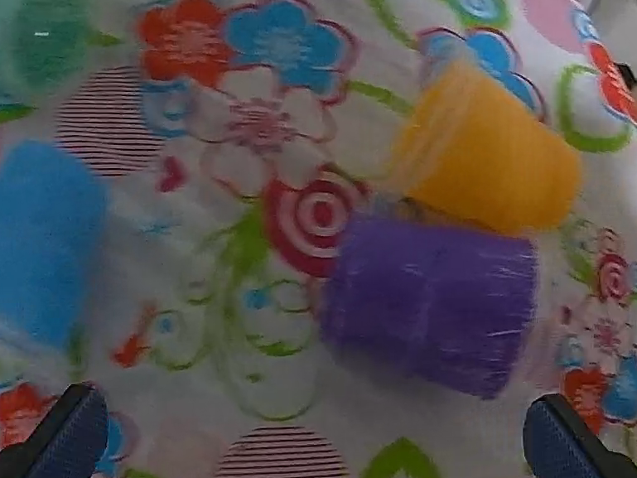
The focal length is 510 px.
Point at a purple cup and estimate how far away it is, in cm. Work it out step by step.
Pixel: (438, 304)
Opposite edges: (335, 265), (528, 327)
Size in pixels = sqrt((528 - 335)^2 + (327 - 265)^2) = 203 px
Actual size ≈ 7.1 cm
Depth = focal length * actual size / size in pixels = 510 * 7.1 / 203 = 17.8 cm
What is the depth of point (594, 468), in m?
0.079
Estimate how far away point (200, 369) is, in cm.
21.0
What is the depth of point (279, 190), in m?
0.239
